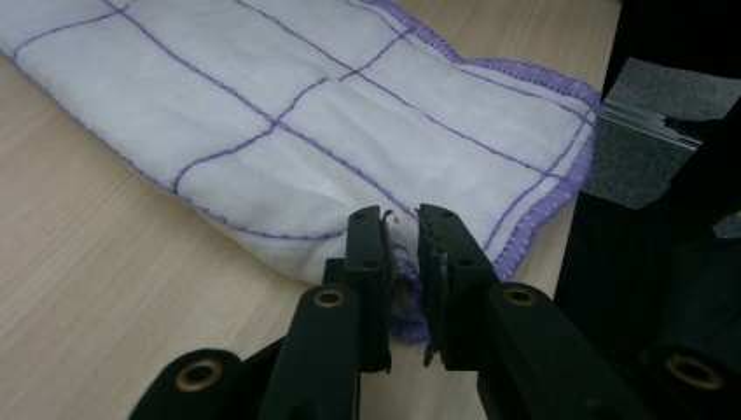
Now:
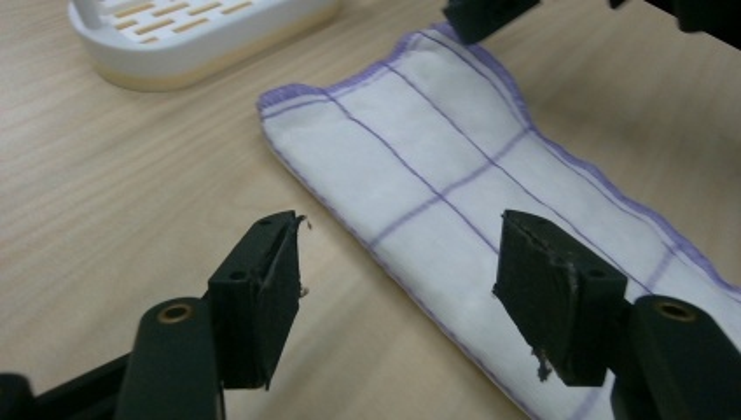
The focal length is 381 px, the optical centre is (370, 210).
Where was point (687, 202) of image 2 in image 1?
out of view
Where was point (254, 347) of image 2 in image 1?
on the gripper
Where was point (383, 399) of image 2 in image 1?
[55, 204]
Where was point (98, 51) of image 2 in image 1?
out of view
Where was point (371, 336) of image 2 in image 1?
[50, 154]
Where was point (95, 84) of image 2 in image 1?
out of view
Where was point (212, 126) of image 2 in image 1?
out of view
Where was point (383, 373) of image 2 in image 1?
[59, 183]
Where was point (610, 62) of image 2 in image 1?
out of view
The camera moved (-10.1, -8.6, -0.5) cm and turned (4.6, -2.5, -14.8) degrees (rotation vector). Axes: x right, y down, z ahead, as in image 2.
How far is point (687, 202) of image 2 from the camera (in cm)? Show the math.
Match in image 1: out of view, so can't triangulate
Depth by eye ≈ 22.2 cm
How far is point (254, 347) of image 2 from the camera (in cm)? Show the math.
Match in image 1: it moves with the camera, so can't triangulate
Depth by eye ≈ 6.9 cm
